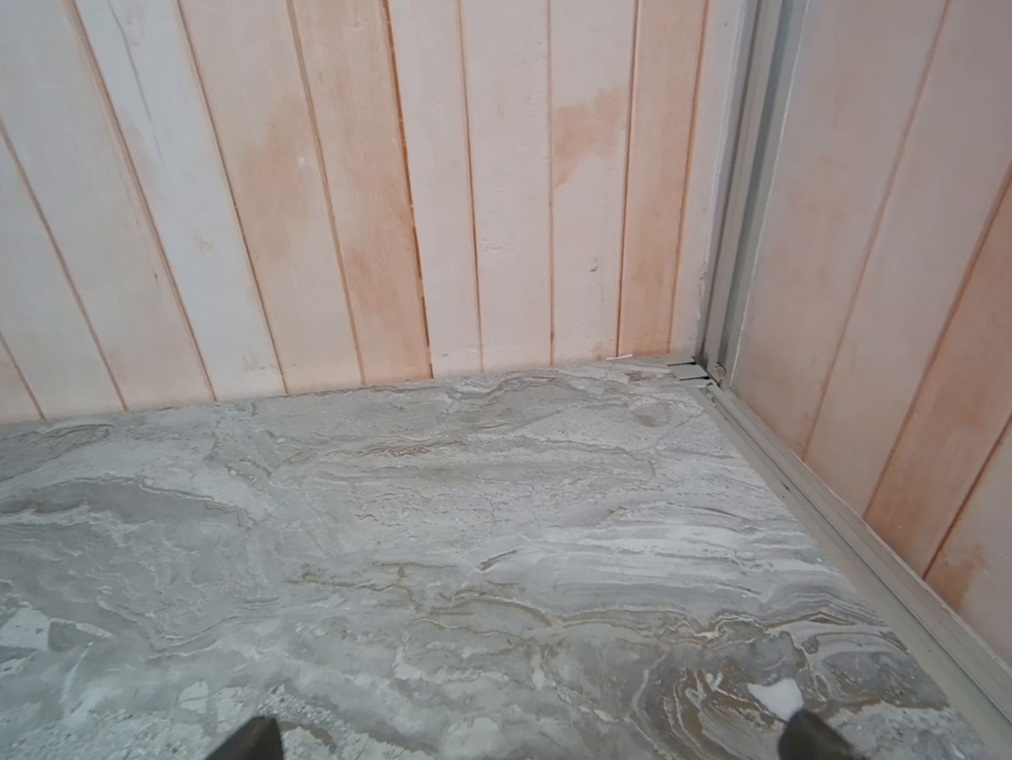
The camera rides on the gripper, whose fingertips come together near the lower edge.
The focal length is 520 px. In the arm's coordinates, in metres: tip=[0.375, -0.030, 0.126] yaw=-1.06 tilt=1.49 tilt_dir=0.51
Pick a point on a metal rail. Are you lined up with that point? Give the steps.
Metal rail: pixel (869, 538)
Going straight down, the gripper lands: below the picture
Gap right in the picture ≈ 0.202 m
Gap up in the picture ≈ 0.203 m
Picture right, in the arm's axes = (cos(yaw), sin(yaw)) = (cos(-1.06), sin(-1.06)) = (0.489, -0.872)
Picture up, in the arm's axes = (-sin(yaw), cos(yaw)) = (0.872, 0.489)
Move = gap right * picture right + gap up * picture up = 0.202 * (0.489, -0.872) + 0.203 * (0.872, 0.489) = (0.276, -0.077) m
Target = tip + move = (0.375, -0.030) + (0.276, -0.077) = (0.651, -0.107) m
Distance to move = sqrt(0.276^2 + (-0.077)^2) = 0.287 m
Lined up (within 0.02 m)? 0.287 >= 0.02, so no
